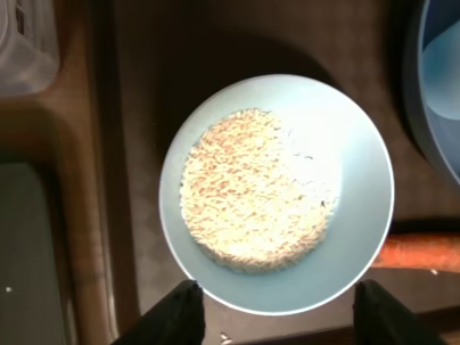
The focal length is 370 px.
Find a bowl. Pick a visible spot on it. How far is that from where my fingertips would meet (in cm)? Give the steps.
Where the fingertips would meet: at (271, 299), depth: about 9.5 cm
Bowl: at (319, 112), depth: about 21.1 cm
Forward = object depth - fingertip depth = 21.1 - 9.5 = 11.6 cm
Right of the fingertips: about 2.6 cm
Down from the fingertips: about -6.6 cm
Total distance = sqrt(forward^2 + right^2 + down^2) = sqrt(11.6^2 + 2.6^2 + (-6.6)^2) = 13.6 cm
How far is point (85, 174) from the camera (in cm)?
20.5
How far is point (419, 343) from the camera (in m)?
0.064
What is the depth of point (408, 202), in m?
0.252
